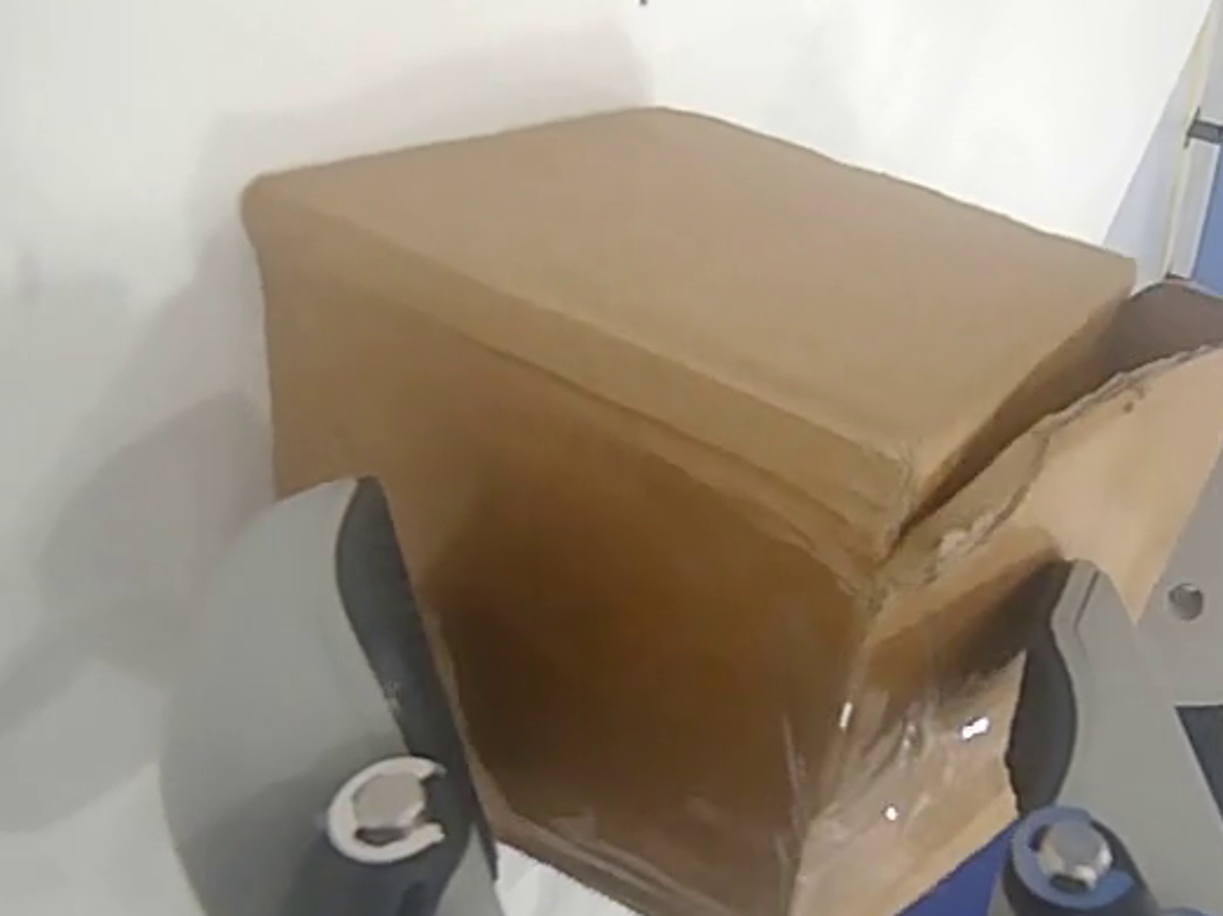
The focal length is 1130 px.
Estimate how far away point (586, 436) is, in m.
0.108
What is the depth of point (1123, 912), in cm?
8.6
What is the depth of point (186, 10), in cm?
10.4
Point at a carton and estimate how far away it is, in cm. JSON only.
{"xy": [692, 481], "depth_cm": 10.4}
